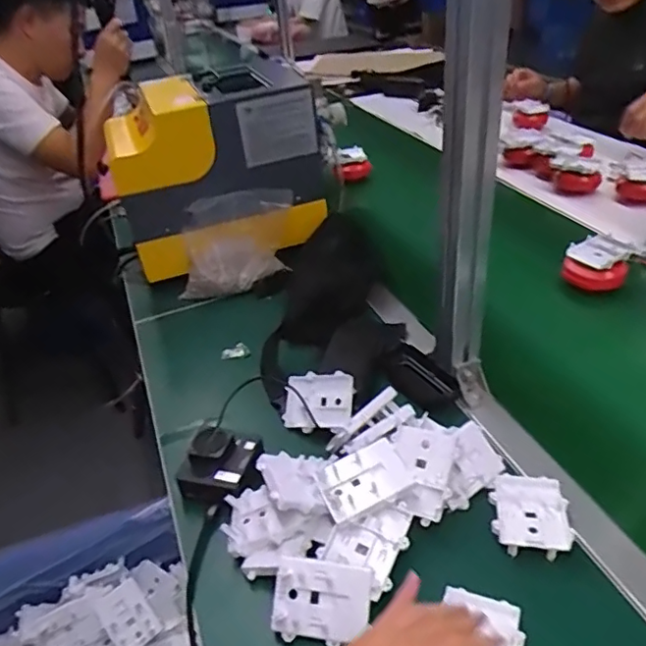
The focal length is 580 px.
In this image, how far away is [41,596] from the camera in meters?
0.769

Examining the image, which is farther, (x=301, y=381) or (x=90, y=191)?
(x=90, y=191)

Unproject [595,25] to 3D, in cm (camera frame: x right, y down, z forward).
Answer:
(63.6, -69.5, 134.6)

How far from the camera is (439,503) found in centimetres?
53.6

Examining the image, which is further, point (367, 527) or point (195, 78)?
point (195, 78)

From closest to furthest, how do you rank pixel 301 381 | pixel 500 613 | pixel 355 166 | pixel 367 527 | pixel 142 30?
pixel 500 613, pixel 367 527, pixel 301 381, pixel 355 166, pixel 142 30

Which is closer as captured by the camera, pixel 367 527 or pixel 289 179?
pixel 367 527

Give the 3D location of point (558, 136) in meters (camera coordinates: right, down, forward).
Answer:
(0.489, -0.387, 1.199)

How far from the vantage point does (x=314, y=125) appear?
2.929 feet

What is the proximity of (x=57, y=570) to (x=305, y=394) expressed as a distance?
42.1cm

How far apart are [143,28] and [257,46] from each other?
19.00 inches

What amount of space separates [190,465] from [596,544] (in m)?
0.398

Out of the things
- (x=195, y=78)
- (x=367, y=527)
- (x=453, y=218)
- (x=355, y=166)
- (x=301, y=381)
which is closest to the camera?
(x=367, y=527)

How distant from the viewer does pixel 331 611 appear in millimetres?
481

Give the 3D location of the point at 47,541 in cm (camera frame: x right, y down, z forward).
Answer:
(-36.6, 29.0, 76.6)

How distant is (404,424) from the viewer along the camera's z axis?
1.902 ft

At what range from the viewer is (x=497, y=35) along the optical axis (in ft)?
1.589

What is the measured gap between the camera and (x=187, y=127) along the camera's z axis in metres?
0.798

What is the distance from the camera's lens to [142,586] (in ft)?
2.615

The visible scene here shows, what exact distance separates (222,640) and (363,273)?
1.733ft

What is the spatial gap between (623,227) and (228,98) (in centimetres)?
74.2

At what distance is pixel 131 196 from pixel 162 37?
5.093 ft

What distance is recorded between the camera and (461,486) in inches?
22.40
